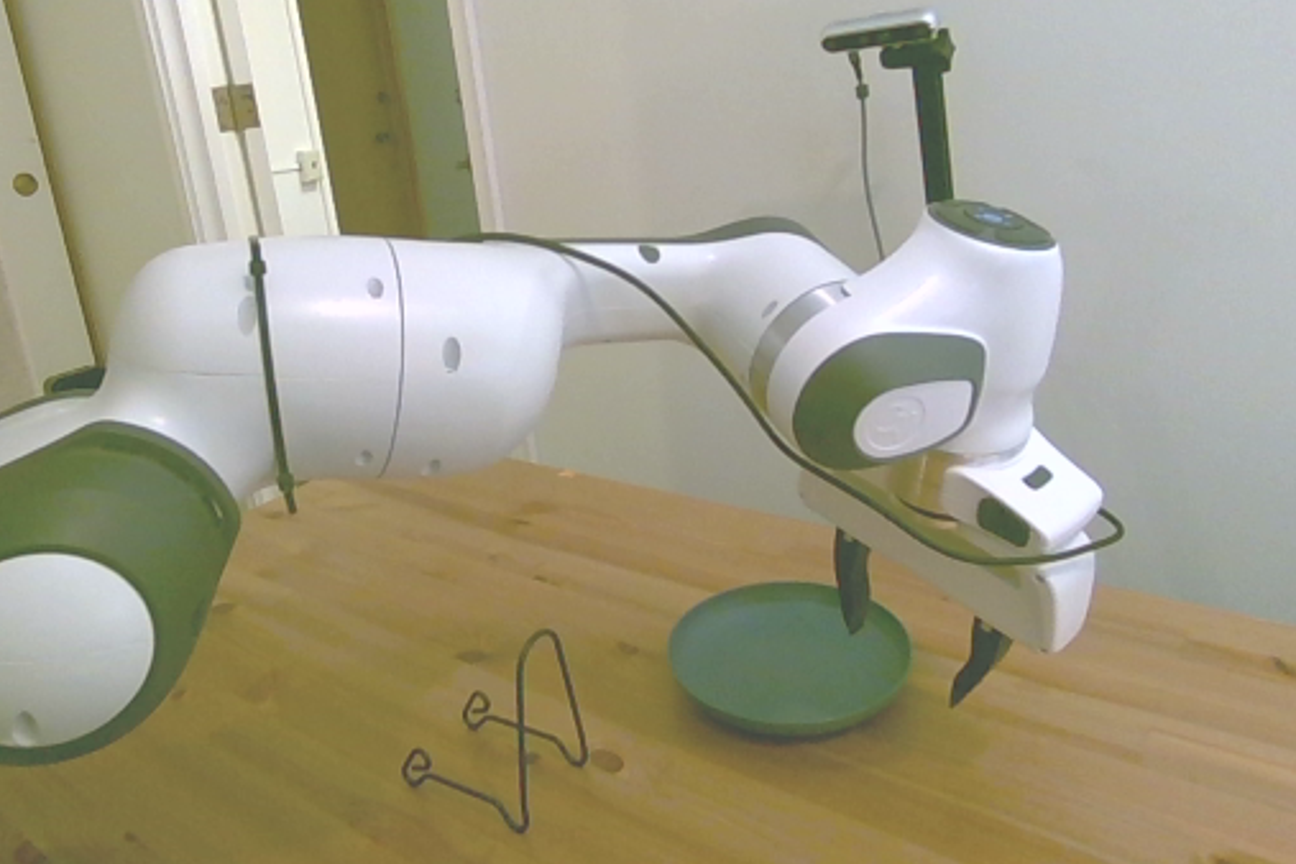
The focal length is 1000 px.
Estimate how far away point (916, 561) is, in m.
0.644
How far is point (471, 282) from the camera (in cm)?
42.2
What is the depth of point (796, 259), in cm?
56.3
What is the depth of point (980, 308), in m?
0.515
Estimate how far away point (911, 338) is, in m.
0.500
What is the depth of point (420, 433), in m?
0.408
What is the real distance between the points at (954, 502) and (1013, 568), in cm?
5.8
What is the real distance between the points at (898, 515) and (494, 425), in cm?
34.0
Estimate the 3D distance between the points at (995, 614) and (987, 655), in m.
0.043
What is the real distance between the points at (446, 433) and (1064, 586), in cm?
37.0
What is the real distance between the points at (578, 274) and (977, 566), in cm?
30.6
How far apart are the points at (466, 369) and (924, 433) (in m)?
0.253
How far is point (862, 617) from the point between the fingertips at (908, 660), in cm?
4.1
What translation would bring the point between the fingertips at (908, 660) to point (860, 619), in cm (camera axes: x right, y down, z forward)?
-2.8, -2.3, 2.0
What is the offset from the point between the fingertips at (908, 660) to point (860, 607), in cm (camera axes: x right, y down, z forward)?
-3.1, -3.5, 1.1
